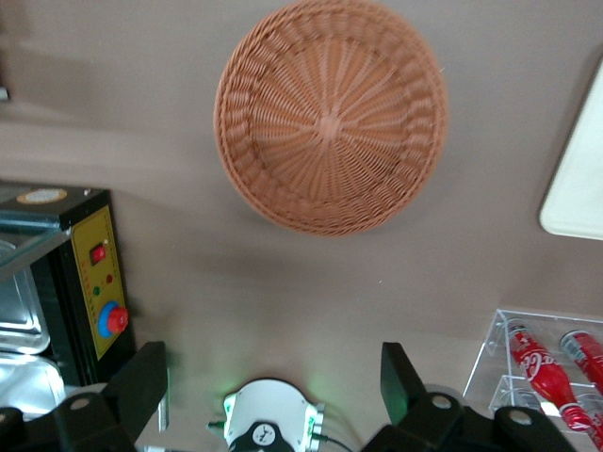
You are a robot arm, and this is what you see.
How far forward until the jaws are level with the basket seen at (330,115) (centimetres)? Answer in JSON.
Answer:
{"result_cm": 36.1}
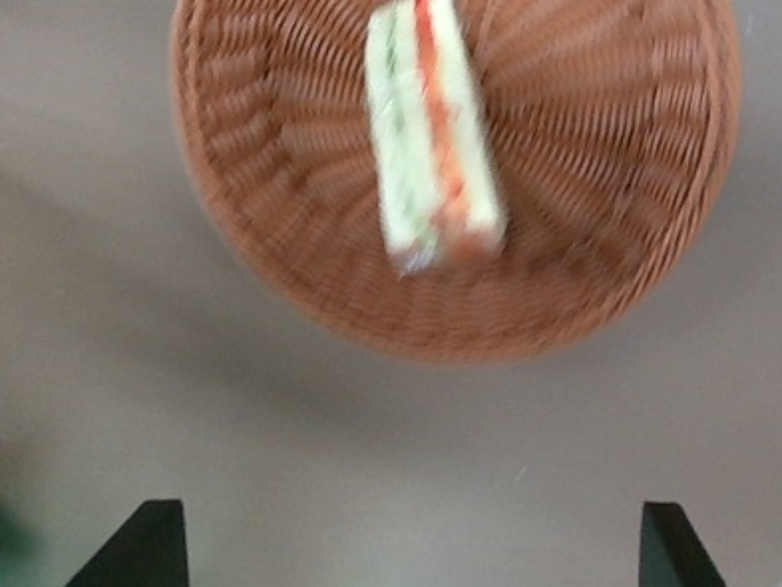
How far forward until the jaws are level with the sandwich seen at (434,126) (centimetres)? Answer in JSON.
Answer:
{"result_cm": 21.4}
